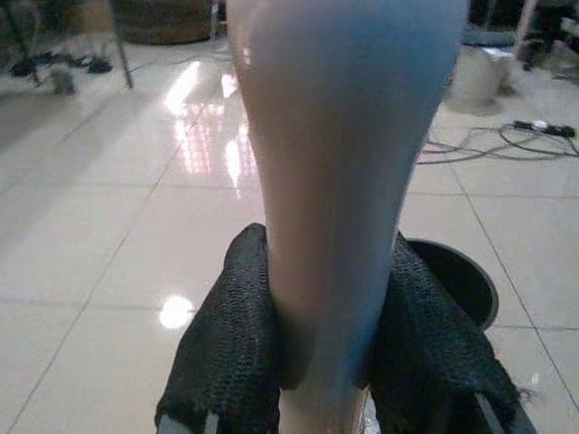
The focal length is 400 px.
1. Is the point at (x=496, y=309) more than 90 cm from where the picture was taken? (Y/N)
N
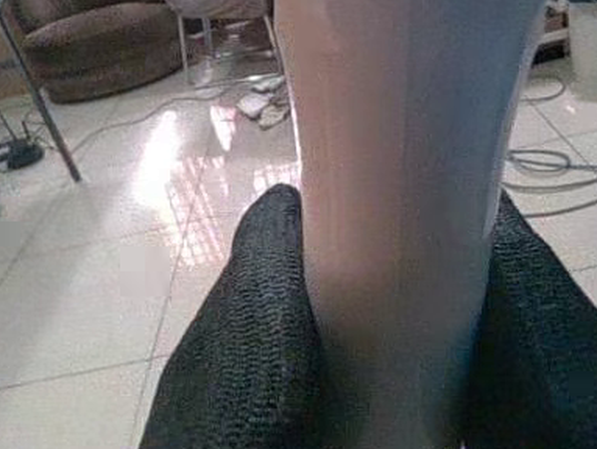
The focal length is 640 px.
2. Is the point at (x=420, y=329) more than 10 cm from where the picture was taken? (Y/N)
N
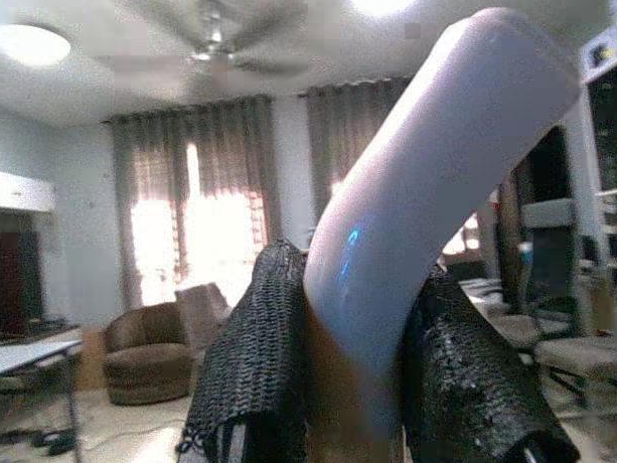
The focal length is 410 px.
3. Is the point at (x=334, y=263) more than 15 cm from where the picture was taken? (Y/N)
N
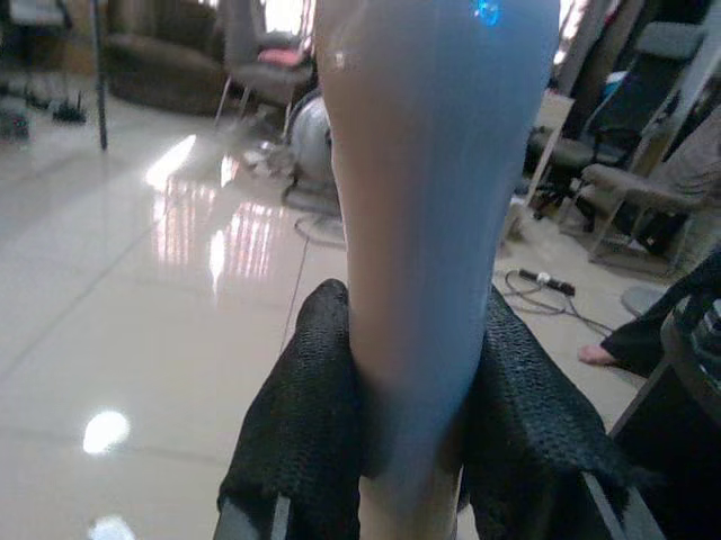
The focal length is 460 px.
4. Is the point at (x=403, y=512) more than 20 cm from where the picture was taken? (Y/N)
N
